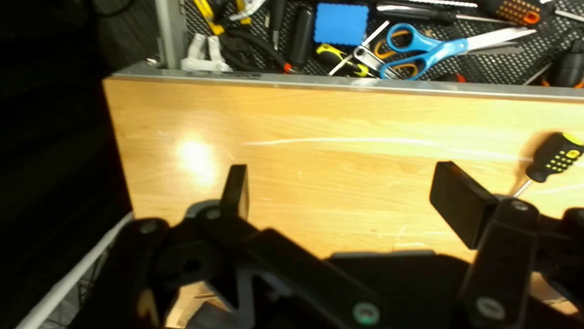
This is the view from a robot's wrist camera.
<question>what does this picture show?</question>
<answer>a black gripper is held over a pale wooden surface, with a bunch of hand tools lying on a dark textured area beyond it.</answer>
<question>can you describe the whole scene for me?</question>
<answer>a light wooden surface runs across the middle, with a bright reflection on it and a black and yellow screwdriver at the right. along the top, scissors, a blue block and various tools lie on a dark textured liner. the black fingers of a gripper fill the lower part, and the left side is mostly dark.</answer>
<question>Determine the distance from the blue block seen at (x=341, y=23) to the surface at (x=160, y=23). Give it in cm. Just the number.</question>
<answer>22</answer>
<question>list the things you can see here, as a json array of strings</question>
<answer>["blue-handled scissors", "blue block", "screwdriver with a black and yellow handle", "assorted hand tools", "wooden surface", "black gripper"]</answer>
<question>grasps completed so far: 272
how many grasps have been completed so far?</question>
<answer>272 grasps have been completed so far.</answer>
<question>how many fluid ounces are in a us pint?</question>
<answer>there are 16 us fluid ounces in a us pint.</answer>
